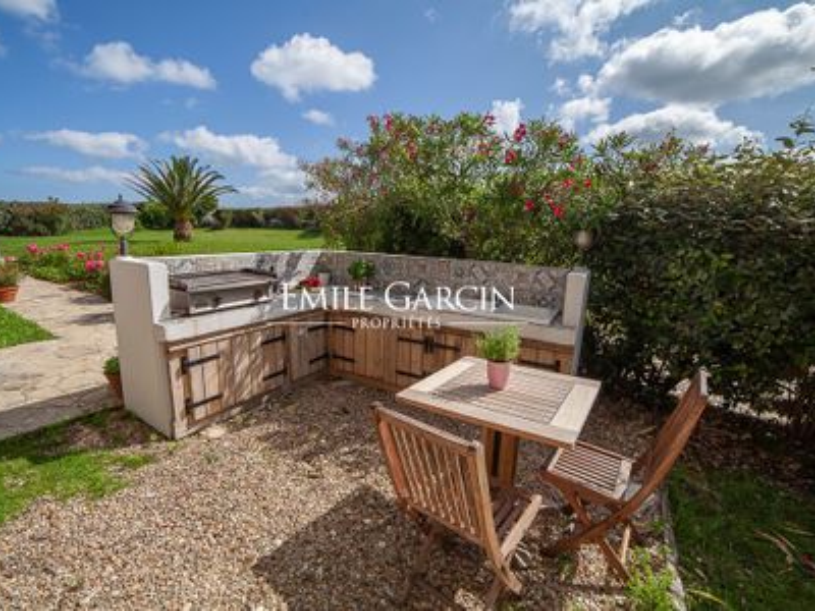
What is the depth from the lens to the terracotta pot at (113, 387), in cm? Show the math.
Edge pixels: (111, 373), (121, 403)
Physical size across the line of sight ~ 32.3 cm
Apparent size = sqrt((121 - 111)**2 + (403 - 373)**2) = 32 px
Focal length ~ 390 px
Depth = focal length * physical size / apparent size = 390 * 32.3 / 32 = 393.7 cm
